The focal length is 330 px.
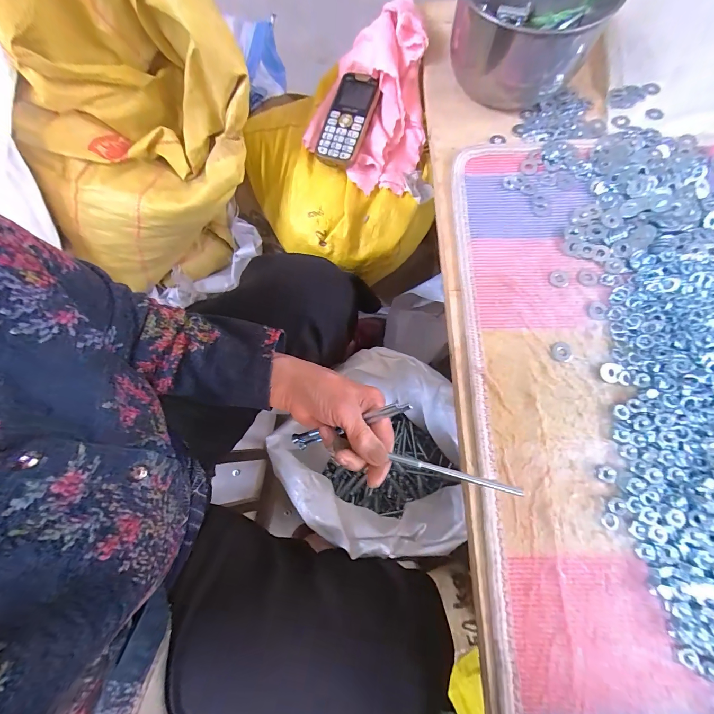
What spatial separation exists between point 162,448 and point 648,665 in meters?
0.419

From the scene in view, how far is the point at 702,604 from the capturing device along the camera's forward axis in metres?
0.252

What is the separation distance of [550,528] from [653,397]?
153 mm

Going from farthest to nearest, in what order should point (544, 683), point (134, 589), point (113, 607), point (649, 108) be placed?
point (649, 108)
point (544, 683)
point (134, 589)
point (113, 607)

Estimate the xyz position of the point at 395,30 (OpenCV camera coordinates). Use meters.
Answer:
(0.048, -0.398, 0.401)

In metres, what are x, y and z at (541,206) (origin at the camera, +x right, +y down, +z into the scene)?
(0.205, -0.167, 0.364)

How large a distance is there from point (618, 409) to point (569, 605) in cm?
17.0

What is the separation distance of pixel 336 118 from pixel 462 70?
0.170m

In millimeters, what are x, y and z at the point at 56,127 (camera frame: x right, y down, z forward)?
(-353, -270, 386)

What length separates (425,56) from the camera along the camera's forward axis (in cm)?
40.9

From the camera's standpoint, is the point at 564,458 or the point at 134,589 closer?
the point at 134,589

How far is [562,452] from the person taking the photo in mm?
295

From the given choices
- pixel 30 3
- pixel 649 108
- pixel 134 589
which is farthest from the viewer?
pixel 649 108

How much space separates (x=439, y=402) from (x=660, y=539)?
0.782 feet

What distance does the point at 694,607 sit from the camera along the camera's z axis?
0.253 meters

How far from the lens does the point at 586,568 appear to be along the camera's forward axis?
271mm

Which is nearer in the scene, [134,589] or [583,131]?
[134,589]

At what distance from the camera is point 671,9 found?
0.457m

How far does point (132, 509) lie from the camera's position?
24.1 cm

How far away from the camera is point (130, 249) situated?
46.4 cm

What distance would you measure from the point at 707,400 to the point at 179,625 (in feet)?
1.747

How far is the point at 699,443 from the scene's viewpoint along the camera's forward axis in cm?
27.9

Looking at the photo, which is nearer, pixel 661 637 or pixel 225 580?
pixel 661 637
